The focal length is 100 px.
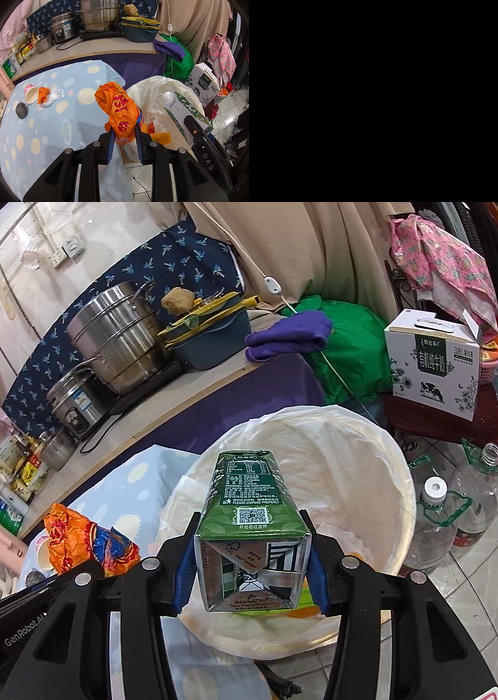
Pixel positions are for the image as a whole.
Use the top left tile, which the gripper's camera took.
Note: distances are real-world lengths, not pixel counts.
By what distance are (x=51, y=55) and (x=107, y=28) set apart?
40.7cm

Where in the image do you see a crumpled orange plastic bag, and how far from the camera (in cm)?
(123, 115), 10.2 cm

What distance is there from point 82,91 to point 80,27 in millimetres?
859

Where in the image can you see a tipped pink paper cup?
(30, 95)

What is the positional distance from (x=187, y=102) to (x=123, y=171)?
210 mm

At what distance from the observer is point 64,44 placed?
0.506 m

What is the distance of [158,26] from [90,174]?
0.633m

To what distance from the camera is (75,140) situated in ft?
0.655

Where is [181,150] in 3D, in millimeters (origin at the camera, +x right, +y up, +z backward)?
(46, -40, -60)

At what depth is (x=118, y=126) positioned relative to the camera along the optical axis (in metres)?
0.099

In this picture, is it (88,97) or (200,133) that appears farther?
(88,97)

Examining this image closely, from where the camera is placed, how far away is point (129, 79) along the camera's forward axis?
26.64 inches

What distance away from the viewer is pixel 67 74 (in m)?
0.335

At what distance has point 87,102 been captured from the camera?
266 millimetres

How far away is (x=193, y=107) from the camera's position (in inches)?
5.47

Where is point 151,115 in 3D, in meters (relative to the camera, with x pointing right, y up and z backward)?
(0.121, -0.069, -0.422)

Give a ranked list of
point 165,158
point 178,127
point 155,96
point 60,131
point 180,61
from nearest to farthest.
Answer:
point 165,158 → point 178,127 → point 60,131 → point 155,96 → point 180,61

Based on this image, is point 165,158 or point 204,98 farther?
point 204,98

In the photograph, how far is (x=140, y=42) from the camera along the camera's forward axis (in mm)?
473
